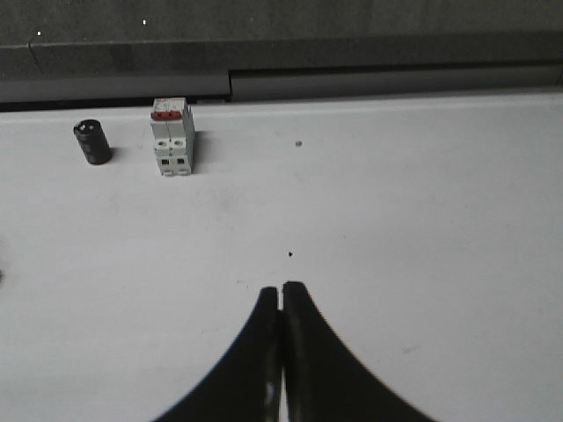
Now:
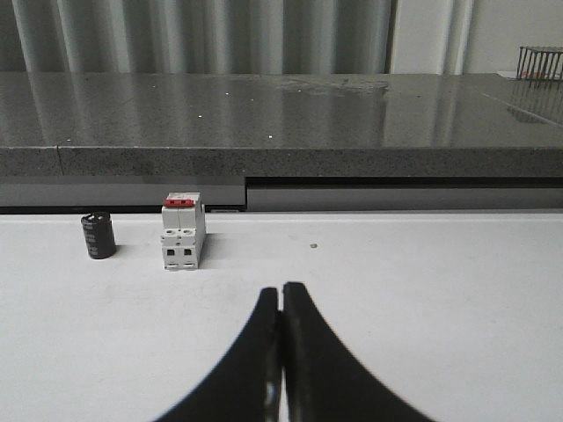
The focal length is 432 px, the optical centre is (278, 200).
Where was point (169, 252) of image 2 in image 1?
[163, 162]
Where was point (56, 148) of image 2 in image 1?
[28, 46]
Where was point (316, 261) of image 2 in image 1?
[300, 160]
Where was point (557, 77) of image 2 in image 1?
out of view
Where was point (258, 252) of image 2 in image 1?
[246, 152]
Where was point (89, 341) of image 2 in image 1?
[107, 251]
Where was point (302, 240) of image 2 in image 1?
[287, 137]
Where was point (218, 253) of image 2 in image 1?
[209, 156]
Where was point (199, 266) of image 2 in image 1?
[192, 171]
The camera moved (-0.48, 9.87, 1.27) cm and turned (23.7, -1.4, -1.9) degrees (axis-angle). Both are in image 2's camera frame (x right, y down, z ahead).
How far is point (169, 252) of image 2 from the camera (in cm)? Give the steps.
In image 1: (163, 162)
Lens distortion: small
Corrected for the turn = (163, 162) rotated by (-23.7, 1.4, 1.9) degrees = (167, 342)
Disparity in y = 342 - 252 = 90 px
Pixels from centre = 342 - 200 = 142 px
Depth = (focal length · move down - pixels from centre · move ahead) / disparity = (432 · 9.87 - 142 · 1.27) / 90 = (4263.84 - 180.34) / 90 = 4083.5 / 90 = 45.4 cm
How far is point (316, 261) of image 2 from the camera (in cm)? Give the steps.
In image 1: (300, 160)
Lens distortion: small
Corrected for the turn = (300, 160) rotated by (-23.7, 1.4, 1.9) degrees = (310, 345)
Disparity in y = 345 - 261 = 84 px
Pixels from centre = 345 - 200 = 145 px
Depth = (focal length · move down - pixels from centre · move ahead) / disparity = (432 · 9.87 - 145 · 1.27) / 84 = (4263.84 - 184.15) / 84 = 4079.69 / 84 = 48.6 cm
